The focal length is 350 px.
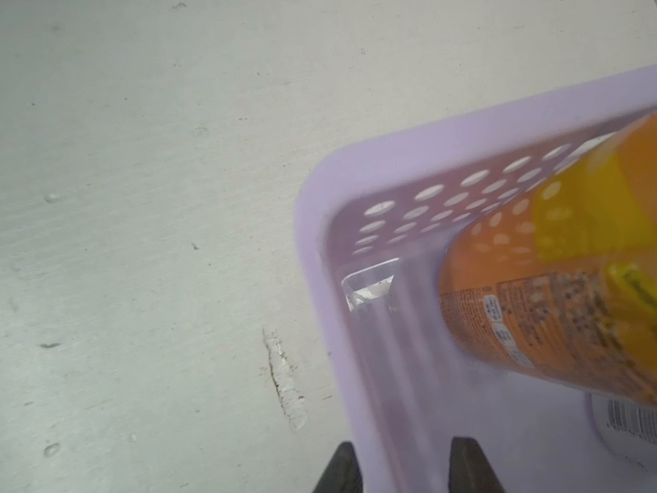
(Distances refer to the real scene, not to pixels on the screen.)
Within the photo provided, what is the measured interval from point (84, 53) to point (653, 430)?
0.281 meters

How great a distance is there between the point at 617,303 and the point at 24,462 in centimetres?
19.7

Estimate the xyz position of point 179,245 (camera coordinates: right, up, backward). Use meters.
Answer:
(-0.061, 0.000, -0.161)

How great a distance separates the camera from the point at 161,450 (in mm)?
147

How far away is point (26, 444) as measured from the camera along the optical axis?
0.146 metres

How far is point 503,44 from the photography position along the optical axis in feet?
0.640

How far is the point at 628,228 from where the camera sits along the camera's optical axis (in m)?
0.061

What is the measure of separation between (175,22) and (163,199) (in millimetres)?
81

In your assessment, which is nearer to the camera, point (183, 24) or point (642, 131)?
point (642, 131)

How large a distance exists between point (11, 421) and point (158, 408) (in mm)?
48

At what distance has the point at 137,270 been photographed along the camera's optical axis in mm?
158

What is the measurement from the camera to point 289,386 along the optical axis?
0.501ft

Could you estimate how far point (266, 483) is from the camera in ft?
0.478

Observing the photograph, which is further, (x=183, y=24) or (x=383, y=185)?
(x=183, y=24)

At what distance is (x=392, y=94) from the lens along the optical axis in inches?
7.17

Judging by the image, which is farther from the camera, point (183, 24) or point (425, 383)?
point (183, 24)

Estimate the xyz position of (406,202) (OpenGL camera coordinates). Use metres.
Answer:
(0.023, 0.011, -0.096)
